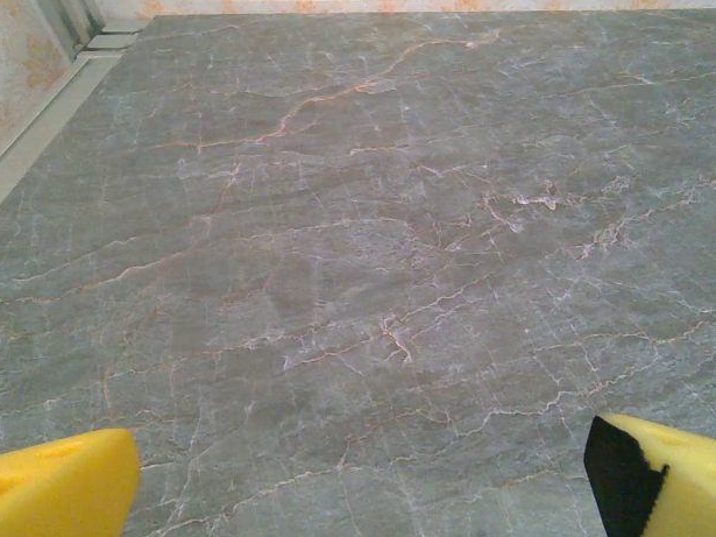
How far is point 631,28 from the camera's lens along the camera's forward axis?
338 millimetres

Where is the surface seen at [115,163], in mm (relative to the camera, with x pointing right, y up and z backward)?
(-146, 63, -273)

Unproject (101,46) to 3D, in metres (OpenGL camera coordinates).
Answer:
(-0.230, 0.199, -0.406)

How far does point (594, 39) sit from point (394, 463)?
33.2cm

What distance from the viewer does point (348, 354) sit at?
0.608 ft

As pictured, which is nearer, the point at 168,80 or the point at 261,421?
the point at 261,421

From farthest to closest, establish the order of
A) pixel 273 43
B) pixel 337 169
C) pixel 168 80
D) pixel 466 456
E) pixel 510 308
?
pixel 273 43, pixel 168 80, pixel 337 169, pixel 510 308, pixel 466 456

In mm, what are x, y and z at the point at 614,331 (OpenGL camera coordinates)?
(104, -25, -185)

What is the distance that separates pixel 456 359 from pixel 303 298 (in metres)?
0.071

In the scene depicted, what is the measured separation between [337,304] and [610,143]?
0.601 ft

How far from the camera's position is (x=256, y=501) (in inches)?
6.02

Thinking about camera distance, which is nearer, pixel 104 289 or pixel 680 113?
pixel 104 289

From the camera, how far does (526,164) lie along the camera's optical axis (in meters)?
0.250

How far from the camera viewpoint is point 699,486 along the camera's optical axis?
63mm

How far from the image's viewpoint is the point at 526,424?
0.538ft

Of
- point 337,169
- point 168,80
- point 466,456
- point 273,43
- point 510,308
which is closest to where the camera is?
point 466,456

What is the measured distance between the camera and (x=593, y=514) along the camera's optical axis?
14.5cm

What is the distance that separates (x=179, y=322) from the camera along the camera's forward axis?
0.654 ft

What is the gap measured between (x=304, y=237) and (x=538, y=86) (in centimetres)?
19.0

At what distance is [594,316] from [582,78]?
0.188 metres

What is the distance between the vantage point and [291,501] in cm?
15.2

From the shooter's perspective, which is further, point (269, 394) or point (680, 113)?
point (680, 113)

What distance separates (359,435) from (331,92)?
22.9 cm
